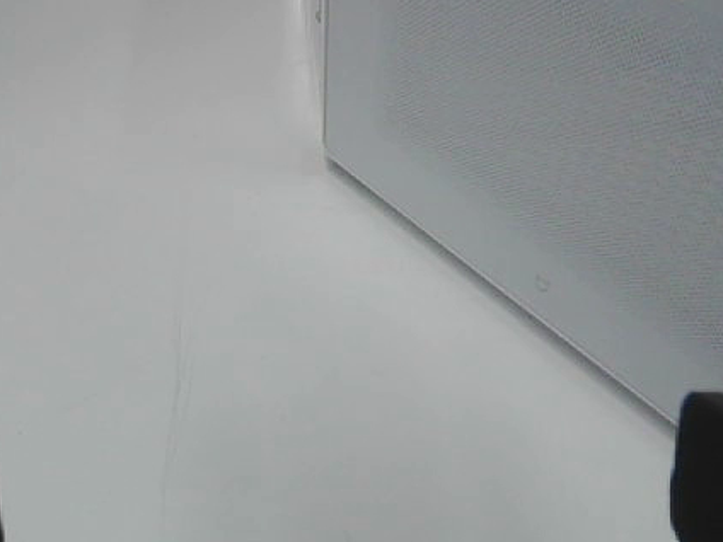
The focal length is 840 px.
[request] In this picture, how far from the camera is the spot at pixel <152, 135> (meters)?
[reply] 0.568m.
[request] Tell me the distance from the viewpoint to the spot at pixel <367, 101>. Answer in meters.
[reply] 0.477m.
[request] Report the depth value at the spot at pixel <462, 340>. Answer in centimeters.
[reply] 46.5cm.
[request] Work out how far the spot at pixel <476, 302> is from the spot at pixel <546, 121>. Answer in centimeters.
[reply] 13.3cm.
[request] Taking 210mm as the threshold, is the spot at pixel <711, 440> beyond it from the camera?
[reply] No.
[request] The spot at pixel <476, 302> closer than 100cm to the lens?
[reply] Yes.
